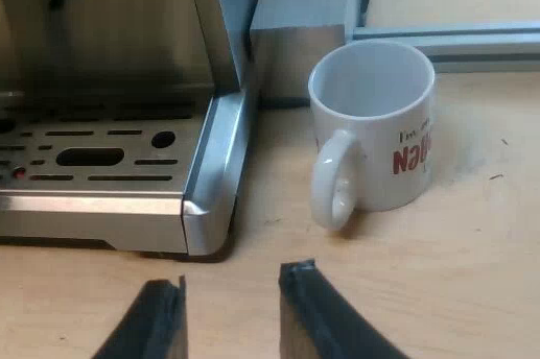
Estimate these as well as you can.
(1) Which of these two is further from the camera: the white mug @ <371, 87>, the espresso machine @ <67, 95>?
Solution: Probably the espresso machine.
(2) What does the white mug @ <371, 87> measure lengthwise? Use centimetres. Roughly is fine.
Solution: I'd say 12 cm.
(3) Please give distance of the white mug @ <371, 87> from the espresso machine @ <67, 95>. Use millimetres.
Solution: I get 254 mm.
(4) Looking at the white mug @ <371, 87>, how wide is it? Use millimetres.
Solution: Maybe 74 mm.
